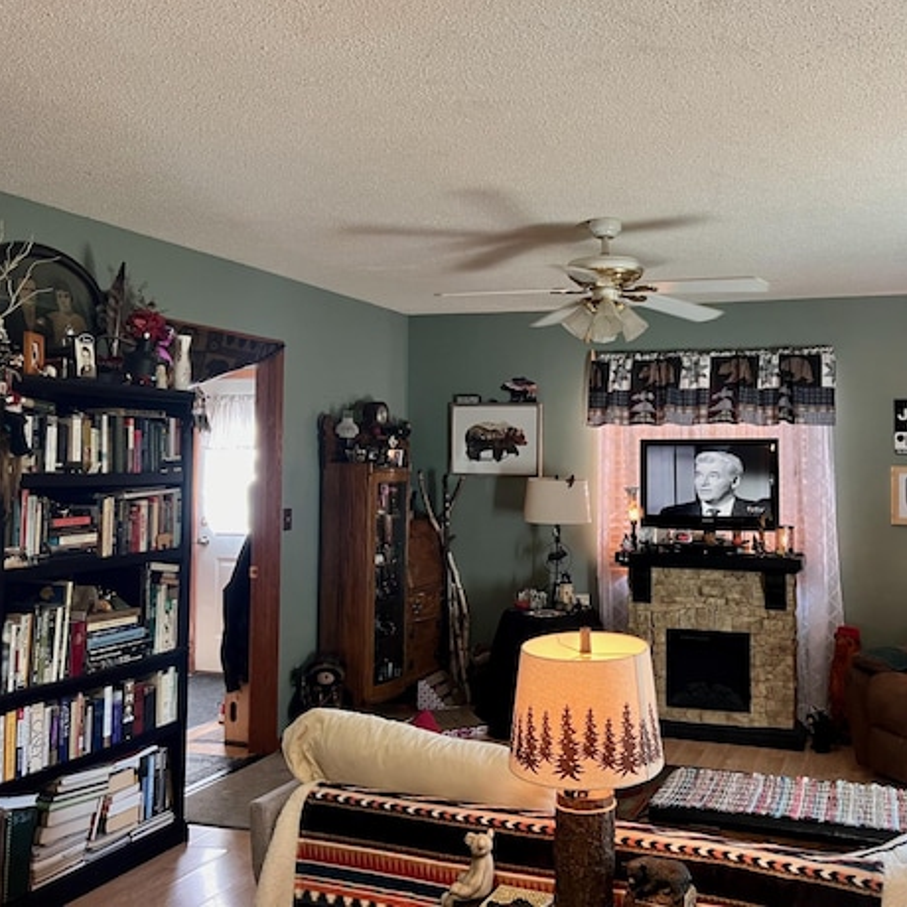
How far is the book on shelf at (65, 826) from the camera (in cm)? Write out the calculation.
Edge pixels: (35, 837), (92, 815)
Physical size ≈ 22.3 cm
Apparent size = √((92 - 35)² + (837 - 815)²) = 61 px
Focal length ≈ 910 px
Distance from the camera = focal length · physical size / apparent size = 910 · 22.3 / 61 = 332.7 cm
